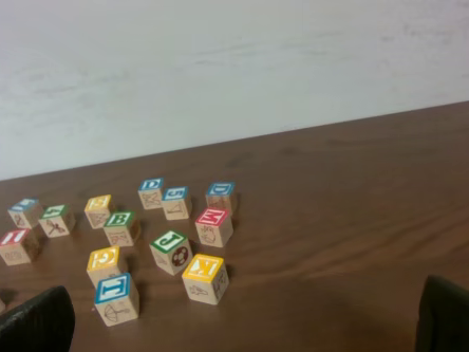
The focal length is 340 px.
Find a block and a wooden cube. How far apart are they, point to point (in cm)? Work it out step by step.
Block: at (205, 274), depth: about 30.2 cm
Wooden cube: at (116, 300), depth: about 29.3 cm
Offset in the image plane: about 7.8 cm
Depth offset = 30.2 - 29.3 = 0.9 cm
Straight-line distance = sqrt(offset in the image plane^2 + depth offset^2) = sqrt(7.8^2 + 0.9^2) = 7.9 cm
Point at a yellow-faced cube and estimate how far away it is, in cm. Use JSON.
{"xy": [107, 264], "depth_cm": 33.2}
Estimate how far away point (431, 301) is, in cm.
8.8
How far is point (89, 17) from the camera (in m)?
0.509
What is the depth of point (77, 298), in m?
0.342
